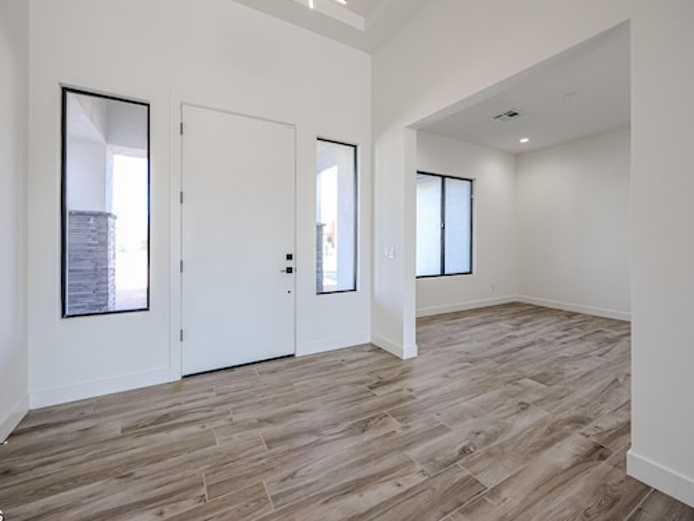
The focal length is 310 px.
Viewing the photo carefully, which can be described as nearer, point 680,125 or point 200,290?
point 680,125

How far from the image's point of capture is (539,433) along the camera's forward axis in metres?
2.12

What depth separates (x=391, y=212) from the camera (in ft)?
11.5

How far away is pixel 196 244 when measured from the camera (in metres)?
2.87

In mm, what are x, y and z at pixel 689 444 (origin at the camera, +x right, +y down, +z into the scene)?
(1640, 873, 1536)

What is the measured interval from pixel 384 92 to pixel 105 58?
264 cm

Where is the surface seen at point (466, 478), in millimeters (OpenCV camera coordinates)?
(636, 1157, 1716)

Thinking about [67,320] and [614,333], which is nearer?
[67,320]

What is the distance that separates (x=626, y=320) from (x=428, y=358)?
3.82 metres

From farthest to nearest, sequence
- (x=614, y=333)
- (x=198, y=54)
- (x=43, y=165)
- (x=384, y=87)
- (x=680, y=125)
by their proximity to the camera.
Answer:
(x=614, y=333)
(x=384, y=87)
(x=198, y=54)
(x=43, y=165)
(x=680, y=125)

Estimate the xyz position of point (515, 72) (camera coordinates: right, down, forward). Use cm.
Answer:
(118, -132, 211)

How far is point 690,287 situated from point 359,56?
145 inches

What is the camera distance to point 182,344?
285 centimetres

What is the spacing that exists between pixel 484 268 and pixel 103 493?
605cm

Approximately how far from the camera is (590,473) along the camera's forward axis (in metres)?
1.77

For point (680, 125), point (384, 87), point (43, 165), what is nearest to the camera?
point (680, 125)

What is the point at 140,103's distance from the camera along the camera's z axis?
8.60 ft

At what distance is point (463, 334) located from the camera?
170 inches

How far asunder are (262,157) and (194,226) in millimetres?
952

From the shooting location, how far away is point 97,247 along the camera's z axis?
2555mm

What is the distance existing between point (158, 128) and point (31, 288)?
1564mm

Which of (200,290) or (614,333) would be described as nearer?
(200,290)

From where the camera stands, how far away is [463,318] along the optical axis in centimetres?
527
